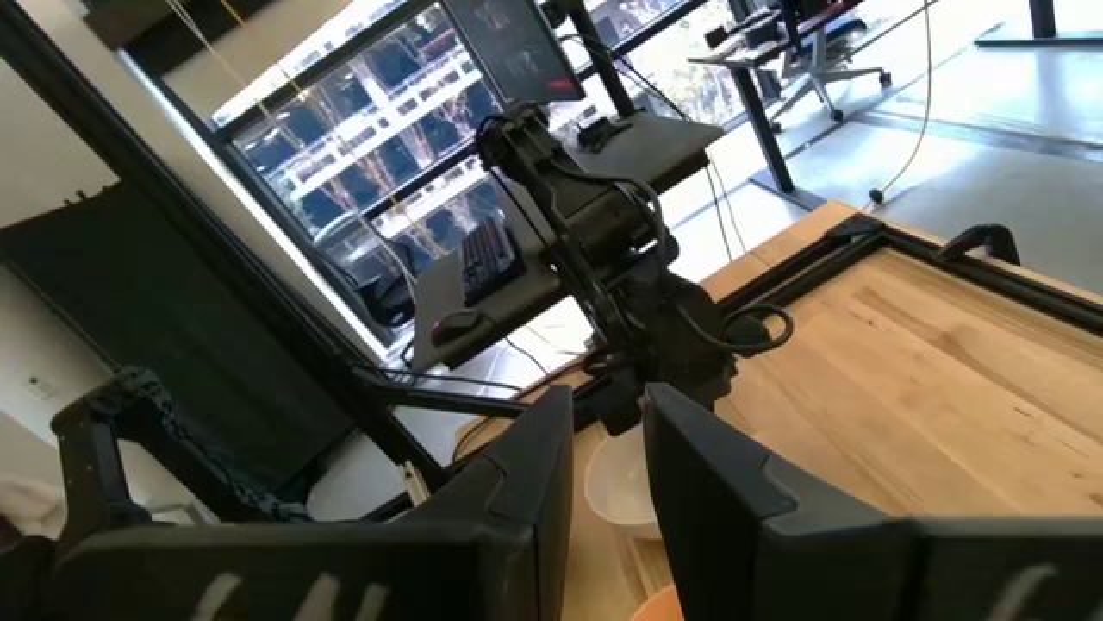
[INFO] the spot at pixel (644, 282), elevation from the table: 28.7 cm
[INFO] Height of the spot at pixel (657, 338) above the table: 24.2 cm
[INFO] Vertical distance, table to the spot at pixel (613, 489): 5.3 cm
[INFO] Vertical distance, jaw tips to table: 43.5 cm
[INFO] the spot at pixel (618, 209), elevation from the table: 32.9 cm
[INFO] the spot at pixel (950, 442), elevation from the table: 0.0 cm
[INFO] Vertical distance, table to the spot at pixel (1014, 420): 0.0 cm
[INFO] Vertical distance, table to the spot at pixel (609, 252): 30.1 cm
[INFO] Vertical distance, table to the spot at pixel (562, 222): 34.3 cm
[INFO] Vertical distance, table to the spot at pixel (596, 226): 32.7 cm
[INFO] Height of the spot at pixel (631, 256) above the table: 29.1 cm
